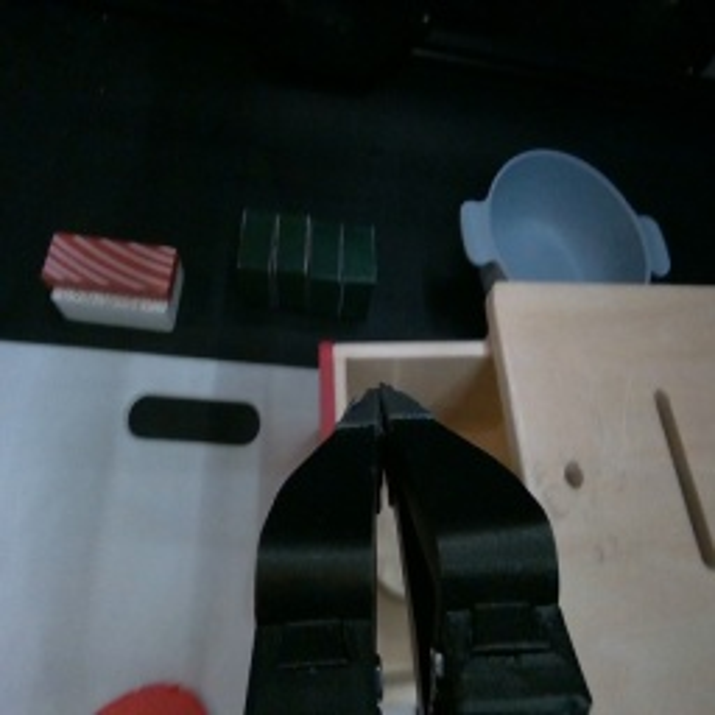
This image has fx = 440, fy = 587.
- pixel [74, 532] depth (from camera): 0.265 m
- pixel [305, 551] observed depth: 0.072 m
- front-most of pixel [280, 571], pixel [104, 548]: Pixel [280, 571]
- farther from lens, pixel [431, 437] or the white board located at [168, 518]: The white board located at [168, 518]
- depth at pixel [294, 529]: 0.075 m
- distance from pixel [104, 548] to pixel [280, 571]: 0.246 m
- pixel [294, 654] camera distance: 0.069 m
